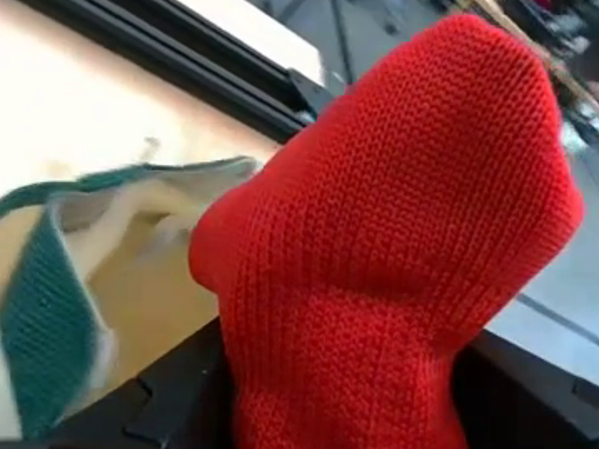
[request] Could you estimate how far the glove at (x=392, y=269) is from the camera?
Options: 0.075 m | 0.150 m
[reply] 0.075 m
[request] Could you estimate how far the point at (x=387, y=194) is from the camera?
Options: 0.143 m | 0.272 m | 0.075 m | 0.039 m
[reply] 0.075 m
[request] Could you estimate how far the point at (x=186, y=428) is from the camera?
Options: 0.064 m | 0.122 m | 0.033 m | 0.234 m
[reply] 0.064 m
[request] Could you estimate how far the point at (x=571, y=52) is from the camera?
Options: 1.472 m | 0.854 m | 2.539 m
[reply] 2.539 m
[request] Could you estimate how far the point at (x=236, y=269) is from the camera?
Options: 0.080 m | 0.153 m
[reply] 0.080 m
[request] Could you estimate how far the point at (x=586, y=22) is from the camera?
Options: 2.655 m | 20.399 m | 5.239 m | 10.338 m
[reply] 2.655 m
